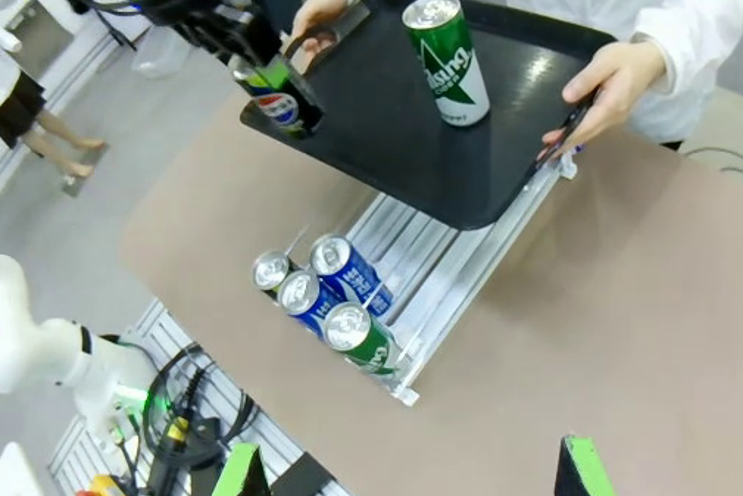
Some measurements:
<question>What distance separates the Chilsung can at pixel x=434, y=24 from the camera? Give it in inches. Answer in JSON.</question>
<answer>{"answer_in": 16.8}</answer>
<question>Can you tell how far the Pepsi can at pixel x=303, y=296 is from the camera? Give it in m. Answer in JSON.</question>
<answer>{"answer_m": 0.564}</answer>
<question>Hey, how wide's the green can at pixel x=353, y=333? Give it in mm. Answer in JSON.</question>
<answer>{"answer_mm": 48}</answer>
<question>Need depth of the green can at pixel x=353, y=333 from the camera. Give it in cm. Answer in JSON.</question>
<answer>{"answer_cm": 52.7}</answer>
